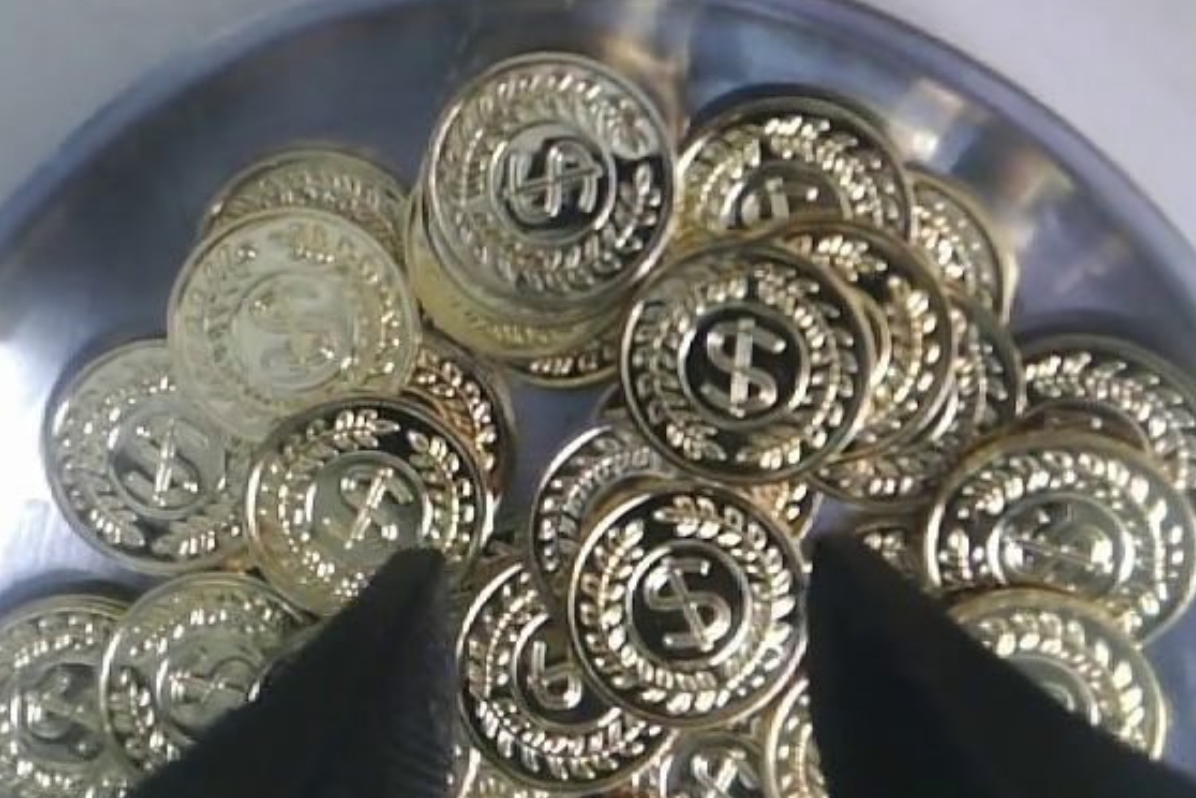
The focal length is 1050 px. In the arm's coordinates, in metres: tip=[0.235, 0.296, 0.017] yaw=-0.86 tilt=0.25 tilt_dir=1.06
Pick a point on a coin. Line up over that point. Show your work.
Coin: at (146, 475)
Where the gripper would land: (637, 536)
Offset right in the picture ≈ -0.073 m
Offset up in the picture ≈ 0.006 m
Picture right, in the arm's axes = (cos(yaw), sin(yaw)) = (cos(-0.86), sin(-0.86)) = (0.652, -0.758)
Picture up, in the arm's axes = (-sin(yaw), cos(yaw)) = (0.758, 0.652)
Move = offset right × picture right + offset up × picture up = -0.073 × (0.652, -0.758) + 0.006 × (0.758, 0.652) = (-0.043, 0.059) m
Target = tip + move = (0.235, 0.296) + (-0.043, 0.059) = (0.192, 0.355) m
Distance to move = √((-0.043)² + 0.059²) = 0.073 m
Lined up before the move (within 0.02 m)? 0.073 ≥ 0.02, so no
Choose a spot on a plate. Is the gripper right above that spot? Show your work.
Plate: at (69, 271)
Where the gripper would land: (637, 536)
Offset right in the picture ≈ -0.083 m
Offset up in the picture ≈ 0.036 m
Picture right, in the arm's axes = (cos(yaw), sin(yaw)) = (cos(-0.86), sin(-0.86)) = (0.652, -0.758)
Picture up, in the arm's axes = (-sin(yaw), cos(yaw)) = (0.758, 0.652)
Move = offset right × picture right + offset up × picture up = -0.083 × (0.652, -0.758) + 0.036 × (0.758, 0.652) = (-0.027, 0.086) m
Target = tip + move = (0.235, 0.296) + (-0.027, 0.086) = (0.208, 0.382) m
Distance to move = √((-0.027)² + 0.086²) = 0.090 m
Lined up (within 0.02 m)? 0.090 ≥ 0.02, so no
